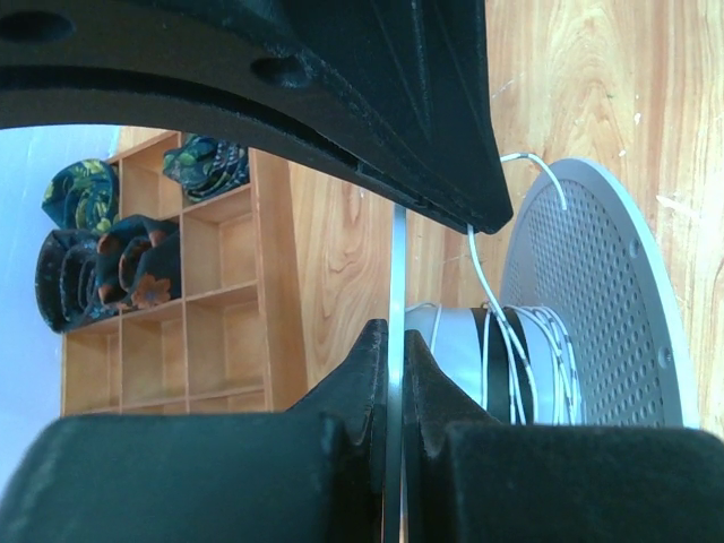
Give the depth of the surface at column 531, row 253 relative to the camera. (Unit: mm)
~205 millimeters
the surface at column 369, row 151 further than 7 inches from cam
no
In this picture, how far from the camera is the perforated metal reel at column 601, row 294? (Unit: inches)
~5.5 inches
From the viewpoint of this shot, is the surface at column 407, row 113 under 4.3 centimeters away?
no
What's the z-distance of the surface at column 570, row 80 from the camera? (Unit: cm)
~35.1 centimeters
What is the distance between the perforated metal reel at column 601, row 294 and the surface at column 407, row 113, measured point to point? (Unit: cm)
~8.1 centimeters
